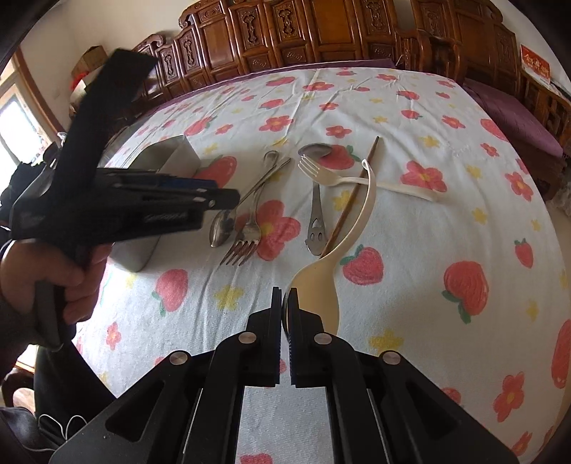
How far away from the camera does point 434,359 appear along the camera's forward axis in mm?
115

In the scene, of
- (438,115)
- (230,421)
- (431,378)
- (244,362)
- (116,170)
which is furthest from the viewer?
(438,115)

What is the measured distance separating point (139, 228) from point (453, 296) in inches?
8.58

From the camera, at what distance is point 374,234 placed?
181 millimetres

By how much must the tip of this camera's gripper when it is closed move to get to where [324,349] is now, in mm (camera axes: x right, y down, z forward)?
(14, 4, -56)

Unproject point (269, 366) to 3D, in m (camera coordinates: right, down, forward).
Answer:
(-0.005, 0.045, 0.070)

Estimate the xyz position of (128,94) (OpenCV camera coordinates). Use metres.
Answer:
(-0.077, -0.073, 0.070)

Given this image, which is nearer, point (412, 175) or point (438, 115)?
point (412, 175)

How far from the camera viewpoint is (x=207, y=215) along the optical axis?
0.806 ft

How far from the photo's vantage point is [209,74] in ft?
3.562

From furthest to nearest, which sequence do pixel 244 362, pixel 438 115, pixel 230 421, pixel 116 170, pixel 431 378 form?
pixel 438 115 > pixel 116 170 > pixel 431 378 > pixel 244 362 > pixel 230 421

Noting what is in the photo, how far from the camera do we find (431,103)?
28.4cm

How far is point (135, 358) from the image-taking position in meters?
0.168

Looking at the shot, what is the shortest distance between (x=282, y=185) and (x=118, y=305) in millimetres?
252

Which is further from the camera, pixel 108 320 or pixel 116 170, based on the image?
pixel 108 320

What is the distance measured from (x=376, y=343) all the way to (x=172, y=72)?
185.9cm

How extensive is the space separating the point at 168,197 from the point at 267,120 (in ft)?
0.978

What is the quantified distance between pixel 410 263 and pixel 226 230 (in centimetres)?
17.9

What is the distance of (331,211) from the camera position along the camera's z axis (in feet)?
0.675

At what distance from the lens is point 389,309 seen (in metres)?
0.145

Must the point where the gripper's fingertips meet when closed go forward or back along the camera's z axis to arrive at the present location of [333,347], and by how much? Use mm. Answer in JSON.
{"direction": "back", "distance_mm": 55}

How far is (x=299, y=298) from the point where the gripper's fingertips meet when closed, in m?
0.009

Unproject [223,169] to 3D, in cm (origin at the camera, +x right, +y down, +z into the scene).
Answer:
(-8.5, -10.1, 28.9)

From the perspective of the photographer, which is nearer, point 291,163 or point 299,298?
point 299,298

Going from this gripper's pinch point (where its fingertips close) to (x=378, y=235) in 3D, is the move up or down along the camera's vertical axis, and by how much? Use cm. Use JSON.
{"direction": "up", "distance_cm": 4.2}

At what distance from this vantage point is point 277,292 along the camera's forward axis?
117mm

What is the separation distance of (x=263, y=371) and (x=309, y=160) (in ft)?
0.748
